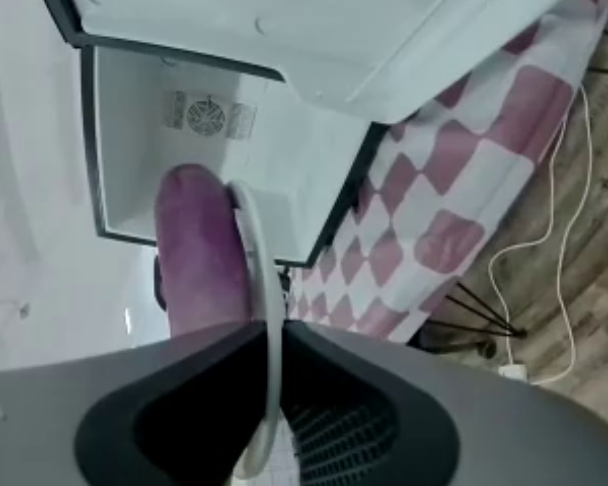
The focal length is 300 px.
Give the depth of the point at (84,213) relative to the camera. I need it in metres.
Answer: Maybe 3.467 metres.
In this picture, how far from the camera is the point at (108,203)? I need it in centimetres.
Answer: About 50.7 centimetres.
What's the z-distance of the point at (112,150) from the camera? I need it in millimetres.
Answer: It's about 461 millimetres away.
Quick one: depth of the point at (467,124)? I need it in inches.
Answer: Approximately 12.4 inches.
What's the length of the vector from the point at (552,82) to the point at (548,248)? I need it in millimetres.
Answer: approx 883 millimetres
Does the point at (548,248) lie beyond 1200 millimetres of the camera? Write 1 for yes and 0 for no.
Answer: 0
